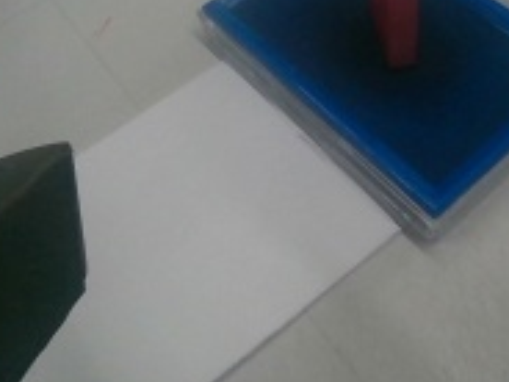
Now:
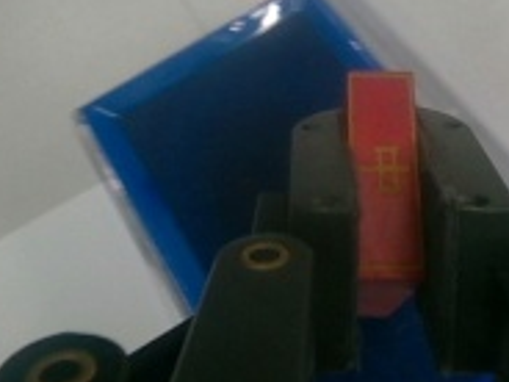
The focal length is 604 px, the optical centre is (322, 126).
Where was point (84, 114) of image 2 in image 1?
[203, 12]
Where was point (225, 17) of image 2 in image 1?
out of view
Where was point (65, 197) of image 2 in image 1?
[194, 76]
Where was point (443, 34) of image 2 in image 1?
out of view
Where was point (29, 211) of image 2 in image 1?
[168, 89]
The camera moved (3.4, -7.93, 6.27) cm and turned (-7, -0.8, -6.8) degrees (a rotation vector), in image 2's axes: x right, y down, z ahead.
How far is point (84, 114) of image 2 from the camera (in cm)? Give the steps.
Match in image 1: (203, 12)
Lens distortion: small
With the camera's turn undone = (203, 12) rotated by (7, 0.8, 6.8) degrees = (227, -79)
Shift in y = -79 − 114 = -193 px
Pixels from centre = -79 − 126 = -205 px
Depth = (focal length × move down − pixels from centre × move ahead) / shift = (604 × (-7.93) − (-205) × 6.27) / (-193) = (-4789.72 − (-1285.35)) / (-193) = -3504.37 / (-193) = 18.2 cm
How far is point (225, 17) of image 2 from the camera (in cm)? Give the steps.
Match in image 1: out of view, so can't triangulate
Depth by eye ≈ 21.2 cm
